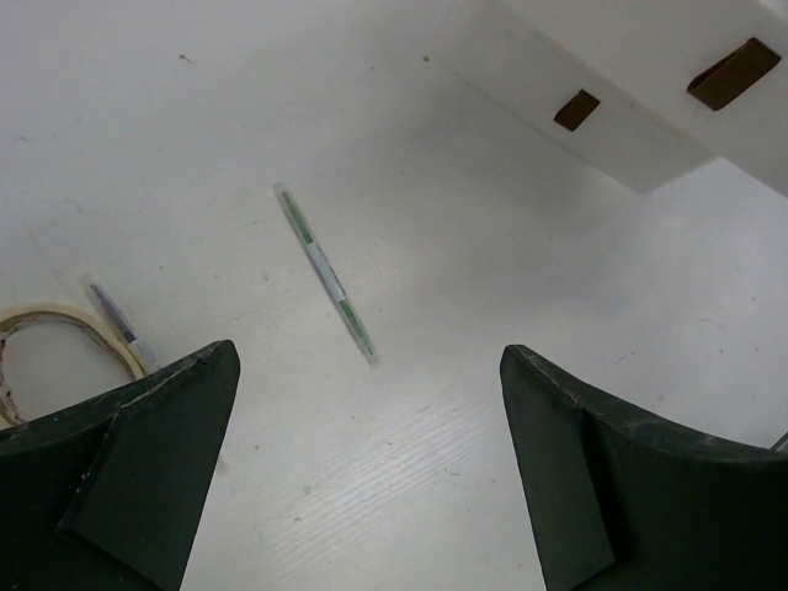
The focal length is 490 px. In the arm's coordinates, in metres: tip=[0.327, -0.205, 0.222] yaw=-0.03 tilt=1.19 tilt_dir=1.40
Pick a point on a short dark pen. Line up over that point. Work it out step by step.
Short dark pen: pixel (120, 323)
Where the gripper would land: (277, 400)
Offset right in the image ≈ -0.103 m
Offset up in the image ≈ 0.045 m
Image right, in the arm's axes = (cos(yaw), sin(yaw)) = (cos(-0.03), sin(-0.03)) = (1.000, -0.030)
Image up, in the arm's axes = (-sin(yaw), cos(yaw)) = (0.030, 1.000)
Move = offset right × image right + offset up × image up = -0.103 × (1.000, -0.030) + 0.045 × (0.030, 1.000) = (-0.102, 0.048) m
Goal = tip + move = (0.327, -0.205) + (-0.102, 0.048) = (0.225, -0.157) m
Length of the move = √((-0.102)² + 0.048²) = 0.113 m
Lined up already (within 0.02 m)? 0.113 ≥ 0.02, so no
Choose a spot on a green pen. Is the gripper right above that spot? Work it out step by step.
Green pen: pixel (328, 275)
Where the gripper would land: (277, 400)
Offset right in the image ≈ 0.029 m
Offset up in the image ≈ 0.091 m
Image right, in the arm's axes = (cos(yaw), sin(yaw)) = (cos(-0.03), sin(-0.03)) = (1.000, -0.030)
Image up, in the arm's axes = (-sin(yaw), cos(yaw)) = (0.030, 1.000)
Move = offset right × image right + offset up × image up = 0.029 × (1.000, -0.030) + 0.091 × (0.030, 1.000) = (0.032, 0.090) m
Goal = tip + move = (0.327, -0.205) + (0.032, 0.090) = (0.359, -0.115) m
Length of the move = √(0.032² + 0.090²) = 0.096 m
Lined up (within 0.02 m)? 0.096 ≥ 0.02, so no
